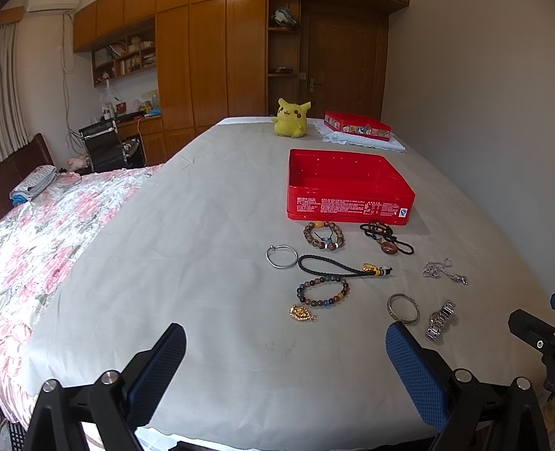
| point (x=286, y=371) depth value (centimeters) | 22.7 |
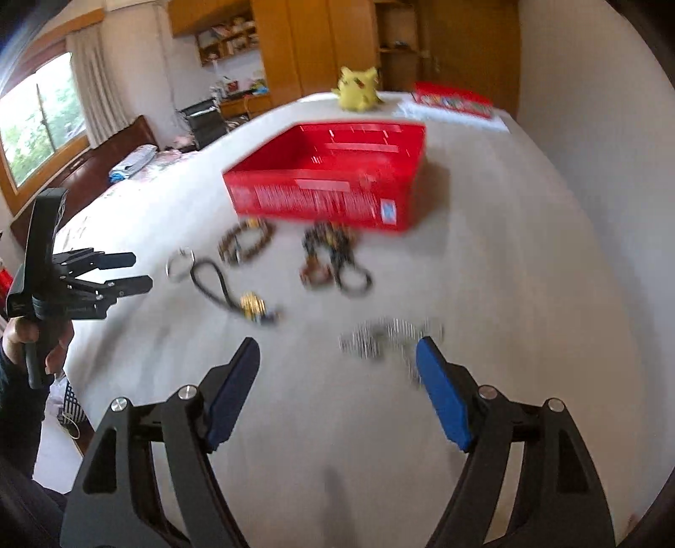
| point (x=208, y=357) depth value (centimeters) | 19.8 |
